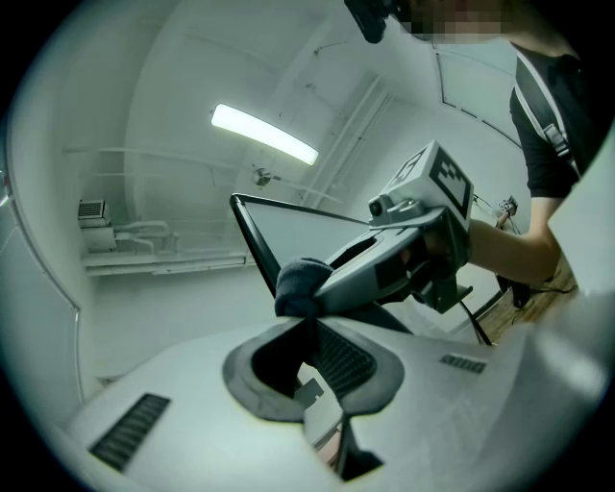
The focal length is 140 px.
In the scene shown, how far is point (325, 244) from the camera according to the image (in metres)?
0.227

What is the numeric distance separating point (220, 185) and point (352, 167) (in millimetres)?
2143

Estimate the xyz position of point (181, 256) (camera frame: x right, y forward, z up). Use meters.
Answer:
(-1.431, 1.332, -0.130)

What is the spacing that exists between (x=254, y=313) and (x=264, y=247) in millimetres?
1930

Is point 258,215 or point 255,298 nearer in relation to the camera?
point 258,215

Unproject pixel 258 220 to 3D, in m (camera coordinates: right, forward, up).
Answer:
(-0.064, 0.183, 0.031)

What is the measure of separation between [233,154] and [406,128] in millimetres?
2589

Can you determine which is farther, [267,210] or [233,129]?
[233,129]

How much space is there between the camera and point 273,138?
103.9 centimetres

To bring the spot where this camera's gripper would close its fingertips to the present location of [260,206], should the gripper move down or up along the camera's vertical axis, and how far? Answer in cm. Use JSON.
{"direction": "up", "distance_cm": 11.3}

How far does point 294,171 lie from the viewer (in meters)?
2.088

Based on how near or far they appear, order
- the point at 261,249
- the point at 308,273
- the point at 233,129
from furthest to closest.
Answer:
the point at 233,129 > the point at 261,249 > the point at 308,273

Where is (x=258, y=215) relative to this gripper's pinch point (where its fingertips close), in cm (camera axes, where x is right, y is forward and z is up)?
(-7.6, 7.9, 9.3)

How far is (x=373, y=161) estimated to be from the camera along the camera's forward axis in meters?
2.122

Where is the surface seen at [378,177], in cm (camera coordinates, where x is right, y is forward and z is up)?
(114.5, 211.5, 110.3)

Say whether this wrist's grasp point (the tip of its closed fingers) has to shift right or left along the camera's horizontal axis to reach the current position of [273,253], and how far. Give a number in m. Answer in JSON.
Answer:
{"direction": "left", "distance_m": 0.045}

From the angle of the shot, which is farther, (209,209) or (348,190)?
(348,190)

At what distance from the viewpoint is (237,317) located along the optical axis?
5.144 feet

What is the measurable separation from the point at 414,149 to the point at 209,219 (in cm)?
322.6

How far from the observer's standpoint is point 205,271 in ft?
5.560

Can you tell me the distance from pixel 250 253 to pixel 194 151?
1454 millimetres

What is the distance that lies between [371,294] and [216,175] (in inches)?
81.31

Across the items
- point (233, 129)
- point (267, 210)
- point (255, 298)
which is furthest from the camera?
point (255, 298)

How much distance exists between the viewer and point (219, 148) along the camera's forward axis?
4.399 feet

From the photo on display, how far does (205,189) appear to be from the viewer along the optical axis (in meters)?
1.556

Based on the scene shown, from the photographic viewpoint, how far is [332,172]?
226.5cm

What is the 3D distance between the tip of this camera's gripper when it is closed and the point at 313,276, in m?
0.032
